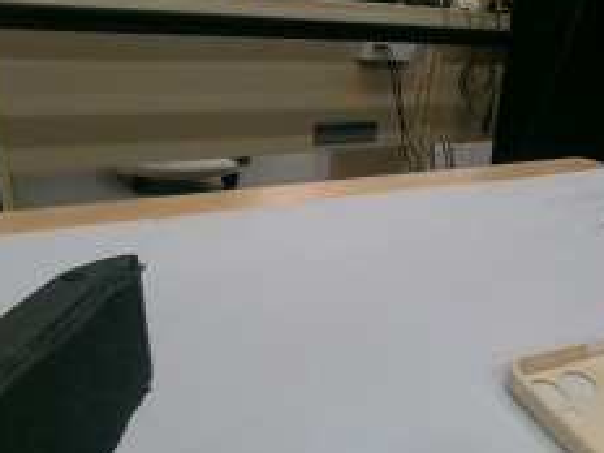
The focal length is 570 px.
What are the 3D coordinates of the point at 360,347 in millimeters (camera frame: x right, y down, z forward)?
(32, 65, 298)

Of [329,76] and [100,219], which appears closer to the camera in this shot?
[100,219]

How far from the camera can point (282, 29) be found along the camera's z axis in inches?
46.10

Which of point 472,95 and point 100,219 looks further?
point 472,95

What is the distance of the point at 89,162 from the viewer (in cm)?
144.5

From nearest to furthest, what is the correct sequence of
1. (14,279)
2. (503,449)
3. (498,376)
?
(503,449), (498,376), (14,279)

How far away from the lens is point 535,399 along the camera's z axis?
0.251 meters

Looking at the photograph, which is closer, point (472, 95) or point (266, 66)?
point (266, 66)

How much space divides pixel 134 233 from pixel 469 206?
0.936 ft

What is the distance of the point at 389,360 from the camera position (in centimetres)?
28.9

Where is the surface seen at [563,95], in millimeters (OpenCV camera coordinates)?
(706, -355, 1466)

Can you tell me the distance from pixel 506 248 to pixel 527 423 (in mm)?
197

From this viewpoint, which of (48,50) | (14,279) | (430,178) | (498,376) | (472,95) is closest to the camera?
(498,376)

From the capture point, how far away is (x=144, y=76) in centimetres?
140.2

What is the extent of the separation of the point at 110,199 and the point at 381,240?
176.2cm

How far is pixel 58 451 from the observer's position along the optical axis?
0.069m

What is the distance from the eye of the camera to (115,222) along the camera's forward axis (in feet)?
1.422

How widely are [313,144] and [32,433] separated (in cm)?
161.6

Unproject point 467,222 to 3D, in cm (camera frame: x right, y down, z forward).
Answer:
(14.0, -0.3, 46.7)

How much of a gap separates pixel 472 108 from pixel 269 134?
2.307 ft

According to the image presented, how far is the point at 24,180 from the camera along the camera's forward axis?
5.096 ft

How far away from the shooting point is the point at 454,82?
1756mm
